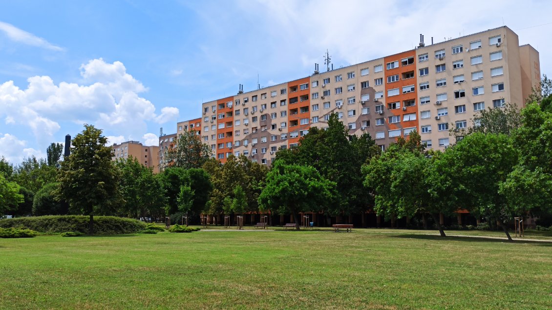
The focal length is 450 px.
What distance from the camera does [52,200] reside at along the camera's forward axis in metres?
52.5

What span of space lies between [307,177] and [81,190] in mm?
25418

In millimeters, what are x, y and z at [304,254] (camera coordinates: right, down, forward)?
(1341, 4653, 21016)

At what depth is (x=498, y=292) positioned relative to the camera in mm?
11562

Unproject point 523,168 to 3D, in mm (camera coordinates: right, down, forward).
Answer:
(17204, 949, 31078)

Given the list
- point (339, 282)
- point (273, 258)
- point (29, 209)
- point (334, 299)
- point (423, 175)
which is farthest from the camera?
point (29, 209)

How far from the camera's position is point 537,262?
17.8 m

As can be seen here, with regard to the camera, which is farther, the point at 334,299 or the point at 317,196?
the point at 317,196

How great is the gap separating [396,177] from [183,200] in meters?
42.4

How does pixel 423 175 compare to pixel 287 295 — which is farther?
pixel 423 175

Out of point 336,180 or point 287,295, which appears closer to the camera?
point 287,295

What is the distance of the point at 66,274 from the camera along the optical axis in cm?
1386

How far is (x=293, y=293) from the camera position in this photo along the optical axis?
11.4 metres

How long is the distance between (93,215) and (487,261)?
41004mm

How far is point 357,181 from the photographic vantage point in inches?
2689

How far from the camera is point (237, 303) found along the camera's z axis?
10.3 metres

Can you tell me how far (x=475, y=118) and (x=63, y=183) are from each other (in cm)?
5869

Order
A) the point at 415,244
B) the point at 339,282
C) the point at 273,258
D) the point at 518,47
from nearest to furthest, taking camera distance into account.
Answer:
1. the point at 339,282
2. the point at 273,258
3. the point at 415,244
4. the point at 518,47

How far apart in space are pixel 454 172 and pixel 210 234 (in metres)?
22.3

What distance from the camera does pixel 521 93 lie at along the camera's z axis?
78.8 metres

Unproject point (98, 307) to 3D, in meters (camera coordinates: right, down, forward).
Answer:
(-3.86, 3.33, 9.76)

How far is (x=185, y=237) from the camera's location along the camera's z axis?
1471 inches

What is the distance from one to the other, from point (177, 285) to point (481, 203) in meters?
27.3
